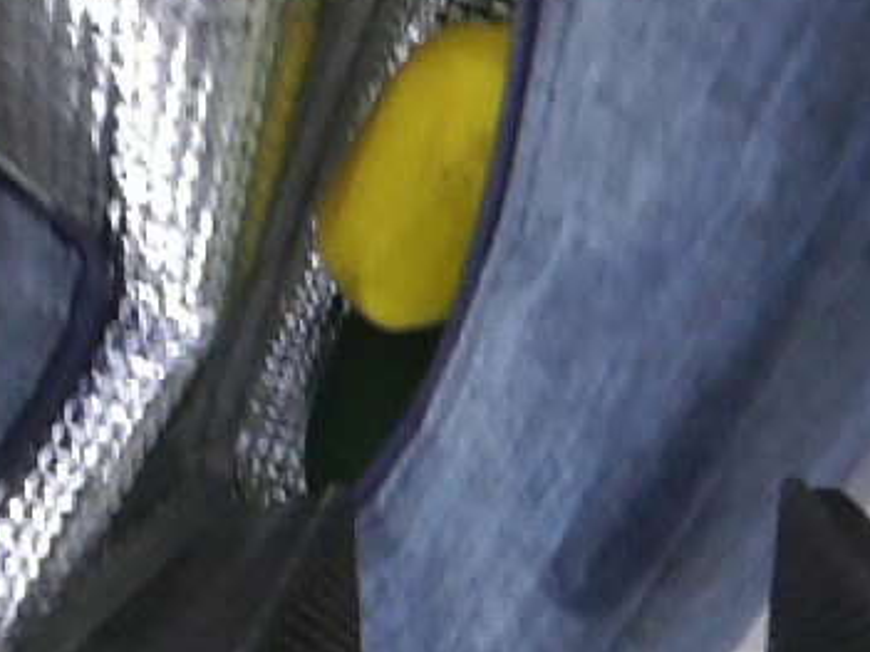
1. Does the lemon lie closer than 10 centimetres to the tips of the claw? (yes/no)
no
